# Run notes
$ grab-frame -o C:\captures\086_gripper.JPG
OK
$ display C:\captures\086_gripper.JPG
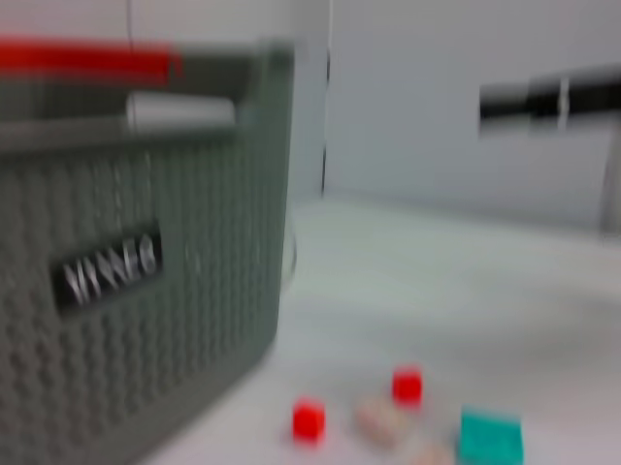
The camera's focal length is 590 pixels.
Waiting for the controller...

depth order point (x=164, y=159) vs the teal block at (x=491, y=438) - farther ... the teal block at (x=491, y=438)
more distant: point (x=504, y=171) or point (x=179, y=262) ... point (x=504, y=171)
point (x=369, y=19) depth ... 0.857m
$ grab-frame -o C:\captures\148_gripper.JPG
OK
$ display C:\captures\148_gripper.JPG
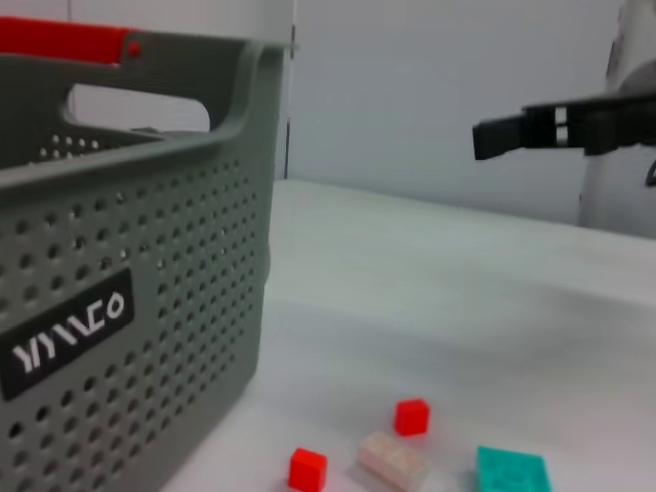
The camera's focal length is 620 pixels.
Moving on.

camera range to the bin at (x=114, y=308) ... 0.222m
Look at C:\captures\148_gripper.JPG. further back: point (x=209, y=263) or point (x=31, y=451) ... point (x=209, y=263)
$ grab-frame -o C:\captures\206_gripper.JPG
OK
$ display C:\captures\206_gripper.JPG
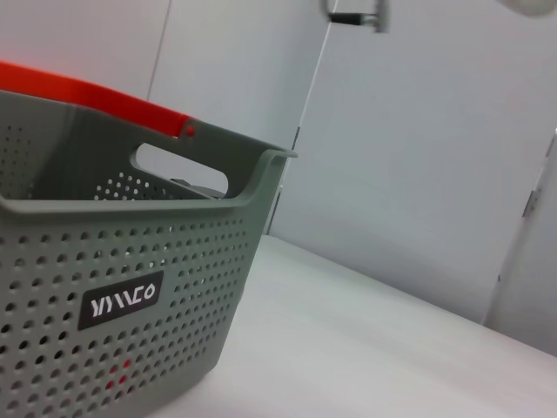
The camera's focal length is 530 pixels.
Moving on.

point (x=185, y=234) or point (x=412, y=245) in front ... point (x=185, y=234)
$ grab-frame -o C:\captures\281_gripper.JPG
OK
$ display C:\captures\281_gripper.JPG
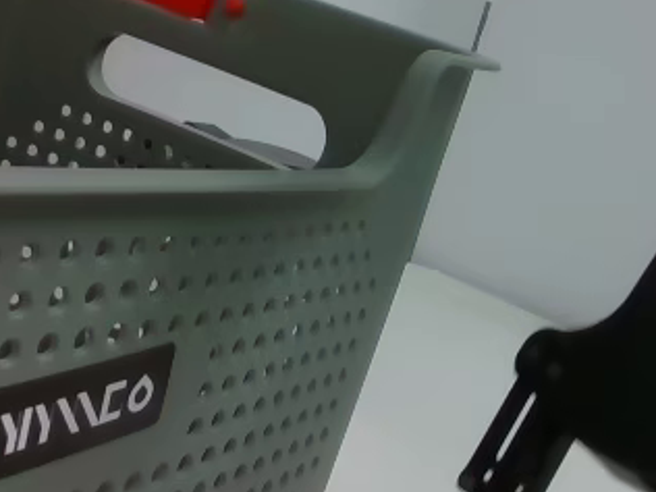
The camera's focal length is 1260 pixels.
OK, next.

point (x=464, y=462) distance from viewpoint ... 0.604m
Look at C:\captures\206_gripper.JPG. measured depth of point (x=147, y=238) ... 0.284m
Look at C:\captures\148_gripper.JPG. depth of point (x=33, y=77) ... 0.411m
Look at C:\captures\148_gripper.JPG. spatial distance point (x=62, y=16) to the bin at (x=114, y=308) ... 0.371m
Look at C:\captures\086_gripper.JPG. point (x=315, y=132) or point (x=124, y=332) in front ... point (x=124, y=332)
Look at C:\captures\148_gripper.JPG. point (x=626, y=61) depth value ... 0.736m
